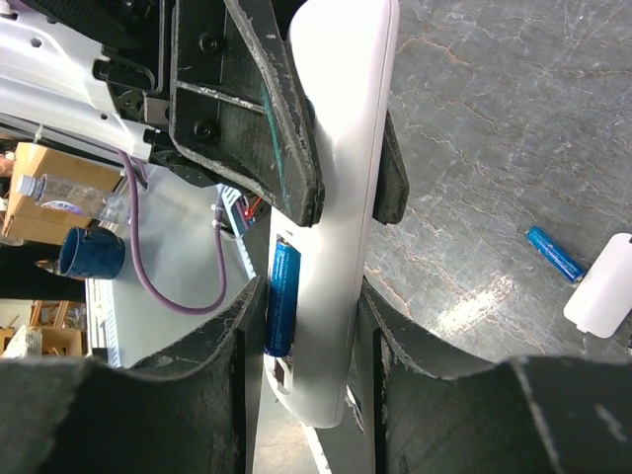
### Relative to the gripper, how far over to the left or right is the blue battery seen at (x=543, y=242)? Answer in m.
Something like 0.152m to the right.

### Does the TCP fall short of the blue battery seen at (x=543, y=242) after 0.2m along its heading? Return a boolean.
false

